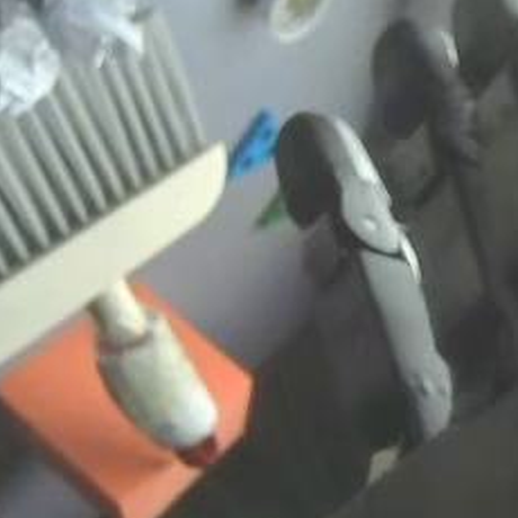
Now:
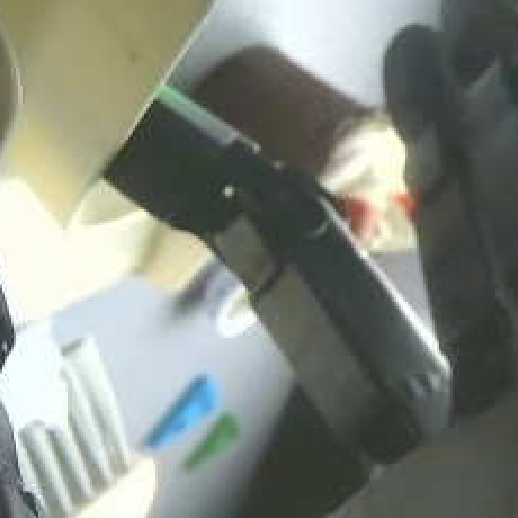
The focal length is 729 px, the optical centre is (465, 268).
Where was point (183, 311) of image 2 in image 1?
[242, 17]
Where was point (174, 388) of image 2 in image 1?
[242, 114]
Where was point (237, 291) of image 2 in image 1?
out of view
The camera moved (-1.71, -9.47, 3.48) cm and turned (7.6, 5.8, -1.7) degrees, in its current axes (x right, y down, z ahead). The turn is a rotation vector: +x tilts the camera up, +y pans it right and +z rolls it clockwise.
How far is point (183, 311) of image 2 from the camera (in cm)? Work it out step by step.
Same point in image 1: (242, 17)
Lens distortion: small
With the camera's turn undone = (242, 17) rotated by (-7.6, -5.8, 1.7) degrees = (175, 107)
Disparity in y = 107 - 311 = -204 px
Pixels from centre = 107 - 268 = -161 px
Depth = (focal length * move down - pixels from centre * move ahead) / disparity = (729 * (-9.47) - (-161) * 3.48) / (-204) = (-6903.63 - (-560.28)) / (-204) = -6343.35 / (-204) = 31.1 cm
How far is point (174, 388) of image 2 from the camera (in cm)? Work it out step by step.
Same point in image 1: (242, 114)
Lens distortion: small
With the camera's turn undone = (242, 114) rotated by (-7.6, -5.8, 1.7) degrees = (167, 201)
Disparity in y = 201 - 388 = -187 px
Pixels from centre = 201 - 268 = -67 px
Depth = (focal length * move down - pixels from centre * move ahead) / disparity = (729 * (-9.47) - (-67) * 3.48) / (-187) = (-6903.63 - (-233.16)) / (-187) = -6670.47 / (-187) = 35.7 cm
